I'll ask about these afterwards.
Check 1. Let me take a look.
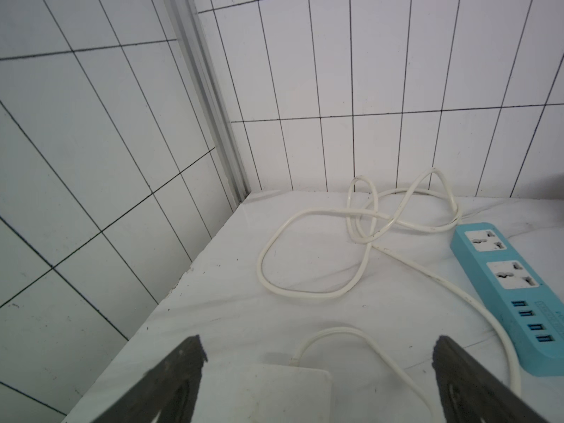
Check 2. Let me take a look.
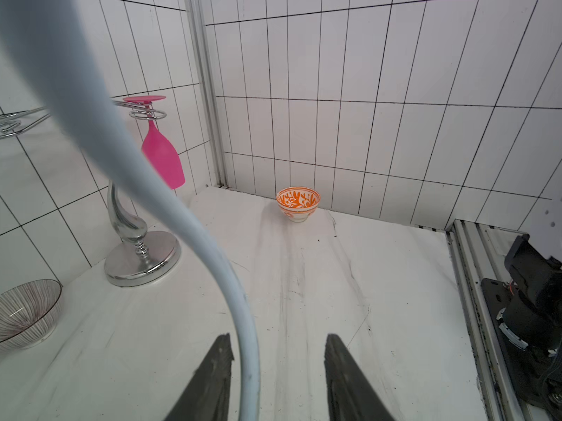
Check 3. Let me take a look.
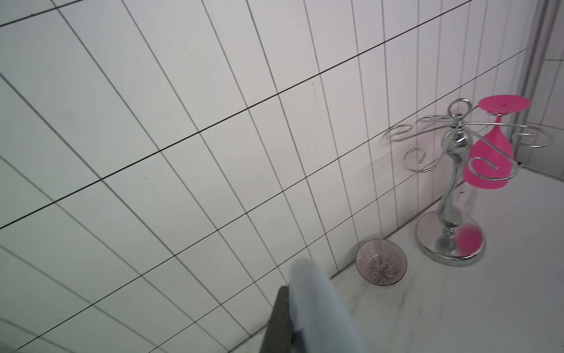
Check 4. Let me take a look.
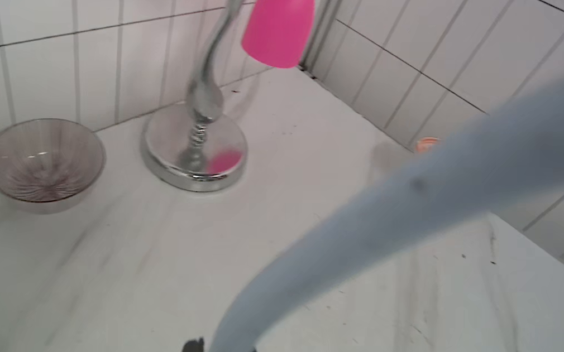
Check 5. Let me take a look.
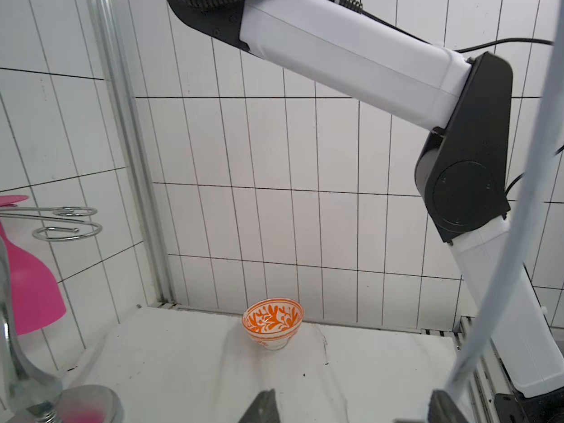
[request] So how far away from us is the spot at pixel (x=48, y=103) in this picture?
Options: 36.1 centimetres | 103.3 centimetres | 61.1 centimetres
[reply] 61.1 centimetres
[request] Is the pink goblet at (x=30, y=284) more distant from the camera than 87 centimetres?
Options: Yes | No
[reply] No
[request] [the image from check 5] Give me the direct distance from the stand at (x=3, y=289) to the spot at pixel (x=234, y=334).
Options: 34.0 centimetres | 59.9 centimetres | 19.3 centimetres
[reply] 34.0 centimetres
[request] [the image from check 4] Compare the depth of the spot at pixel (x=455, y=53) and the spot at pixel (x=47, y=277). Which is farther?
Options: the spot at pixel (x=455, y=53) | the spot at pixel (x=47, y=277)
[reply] the spot at pixel (x=455, y=53)
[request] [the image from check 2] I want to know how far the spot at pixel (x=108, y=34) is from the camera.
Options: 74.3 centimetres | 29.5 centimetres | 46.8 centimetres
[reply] 46.8 centimetres
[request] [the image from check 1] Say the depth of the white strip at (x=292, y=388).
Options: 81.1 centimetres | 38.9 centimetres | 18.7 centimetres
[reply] 18.7 centimetres
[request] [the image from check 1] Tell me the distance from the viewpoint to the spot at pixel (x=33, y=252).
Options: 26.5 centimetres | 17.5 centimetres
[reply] 26.5 centimetres
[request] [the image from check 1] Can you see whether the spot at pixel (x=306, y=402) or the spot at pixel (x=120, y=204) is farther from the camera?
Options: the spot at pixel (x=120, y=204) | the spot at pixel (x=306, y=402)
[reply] the spot at pixel (x=120, y=204)
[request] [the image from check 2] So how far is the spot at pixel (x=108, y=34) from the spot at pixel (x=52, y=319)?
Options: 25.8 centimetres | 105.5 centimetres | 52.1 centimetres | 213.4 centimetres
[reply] 52.1 centimetres
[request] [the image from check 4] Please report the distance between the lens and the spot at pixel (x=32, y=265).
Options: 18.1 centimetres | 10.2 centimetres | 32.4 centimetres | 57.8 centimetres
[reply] 32.4 centimetres
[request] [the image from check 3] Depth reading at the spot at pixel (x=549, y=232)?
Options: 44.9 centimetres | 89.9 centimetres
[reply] 44.9 centimetres
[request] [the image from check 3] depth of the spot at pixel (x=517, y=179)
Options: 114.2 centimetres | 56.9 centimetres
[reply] 56.9 centimetres
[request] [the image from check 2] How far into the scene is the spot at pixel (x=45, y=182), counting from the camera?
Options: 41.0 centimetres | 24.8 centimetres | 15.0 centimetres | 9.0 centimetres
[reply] 41.0 centimetres
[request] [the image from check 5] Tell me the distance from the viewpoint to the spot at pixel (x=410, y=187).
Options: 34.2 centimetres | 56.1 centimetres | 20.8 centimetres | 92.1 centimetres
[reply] 56.1 centimetres
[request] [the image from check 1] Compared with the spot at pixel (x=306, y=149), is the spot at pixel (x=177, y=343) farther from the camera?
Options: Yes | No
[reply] No
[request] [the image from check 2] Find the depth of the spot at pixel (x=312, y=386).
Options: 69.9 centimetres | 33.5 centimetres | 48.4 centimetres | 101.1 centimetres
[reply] 33.5 centimetres
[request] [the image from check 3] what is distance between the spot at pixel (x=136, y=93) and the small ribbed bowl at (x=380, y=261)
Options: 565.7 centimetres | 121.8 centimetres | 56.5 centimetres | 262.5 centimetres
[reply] 56.5 centimetres
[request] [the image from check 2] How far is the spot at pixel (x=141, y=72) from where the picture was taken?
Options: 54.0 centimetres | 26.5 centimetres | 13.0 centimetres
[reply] 54.0 centimetres
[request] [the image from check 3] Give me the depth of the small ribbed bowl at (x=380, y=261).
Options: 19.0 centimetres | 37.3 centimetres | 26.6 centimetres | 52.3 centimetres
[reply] 52.3 centimetres
